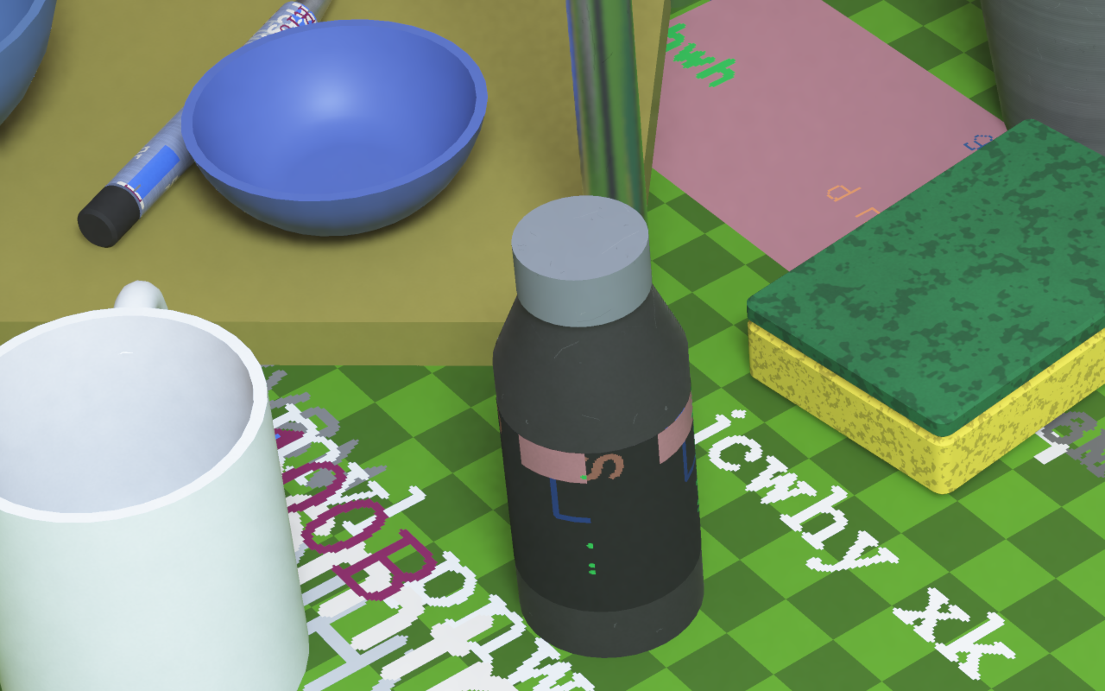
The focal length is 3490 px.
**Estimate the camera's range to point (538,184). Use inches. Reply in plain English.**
Judging by eye, point (538,184) is 36.7 in from the camera.

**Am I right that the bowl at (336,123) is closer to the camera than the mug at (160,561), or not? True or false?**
false

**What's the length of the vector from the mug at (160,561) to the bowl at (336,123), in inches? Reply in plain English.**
The distance separating the mug at (160,561) and the bowl at (336,123) is roughly 8.8 in.

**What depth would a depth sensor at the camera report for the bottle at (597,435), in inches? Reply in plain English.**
The range from the camera to the bottle at (597,435) is 30.3 in.

